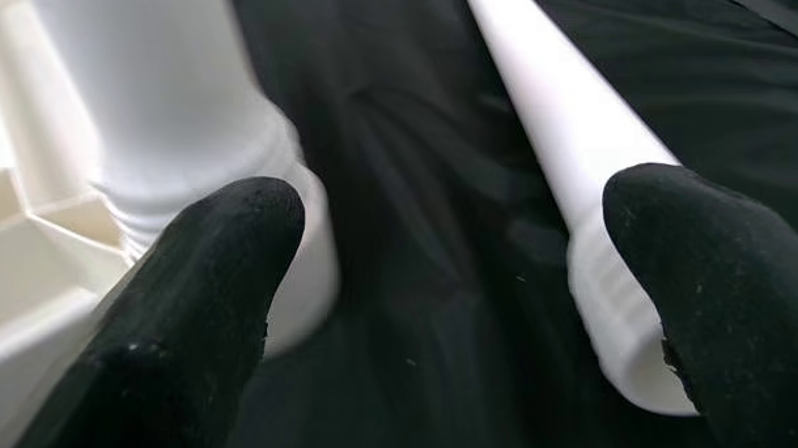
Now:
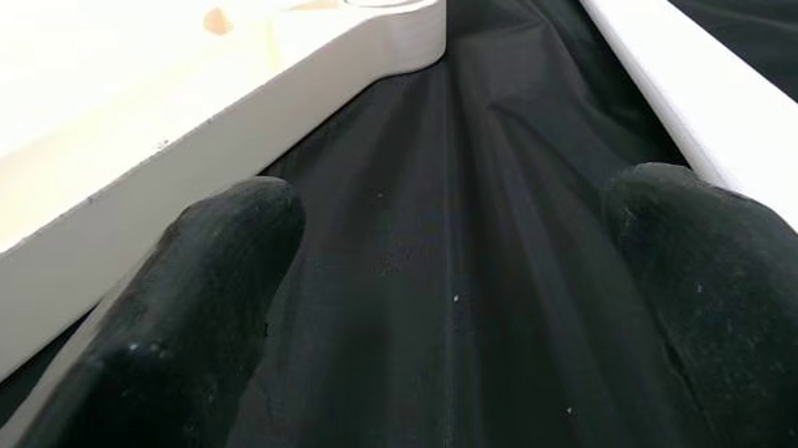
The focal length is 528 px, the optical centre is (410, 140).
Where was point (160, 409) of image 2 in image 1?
on the gripper
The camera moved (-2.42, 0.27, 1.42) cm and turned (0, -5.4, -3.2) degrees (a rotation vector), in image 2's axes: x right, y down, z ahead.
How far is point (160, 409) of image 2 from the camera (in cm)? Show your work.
In image 1: it moves with the camera, so can't triangulate
Depth by eye: about 5.8 cm
